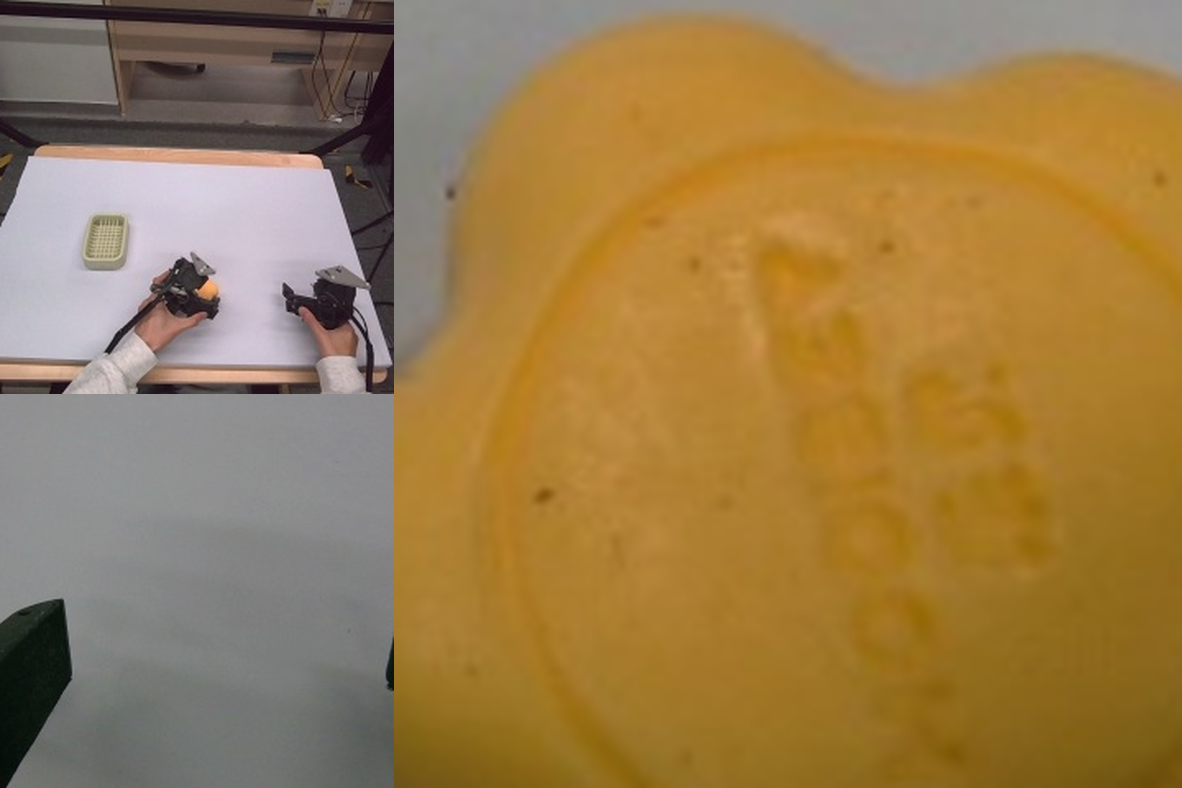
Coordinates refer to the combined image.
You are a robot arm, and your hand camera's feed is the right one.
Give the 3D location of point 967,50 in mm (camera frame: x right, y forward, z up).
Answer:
(15, 122, 29)

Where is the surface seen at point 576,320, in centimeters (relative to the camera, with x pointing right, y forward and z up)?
(-1.0, 6.8, 0.4)

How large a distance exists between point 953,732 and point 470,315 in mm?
31

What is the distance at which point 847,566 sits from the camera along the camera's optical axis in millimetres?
65

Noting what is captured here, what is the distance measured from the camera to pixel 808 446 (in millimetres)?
66

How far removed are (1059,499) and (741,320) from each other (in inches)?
0.65

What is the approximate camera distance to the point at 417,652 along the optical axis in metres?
0.065

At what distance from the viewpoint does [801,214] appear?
0.069 m

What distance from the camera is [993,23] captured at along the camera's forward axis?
0.404 ft

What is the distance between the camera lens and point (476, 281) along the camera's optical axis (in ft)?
0.240

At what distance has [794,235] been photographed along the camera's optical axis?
0.068 m

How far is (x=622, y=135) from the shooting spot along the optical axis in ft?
0.240

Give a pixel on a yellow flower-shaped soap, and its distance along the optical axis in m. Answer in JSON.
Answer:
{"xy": [866, 585], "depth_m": 0.065}

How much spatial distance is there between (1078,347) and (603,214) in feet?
0.077
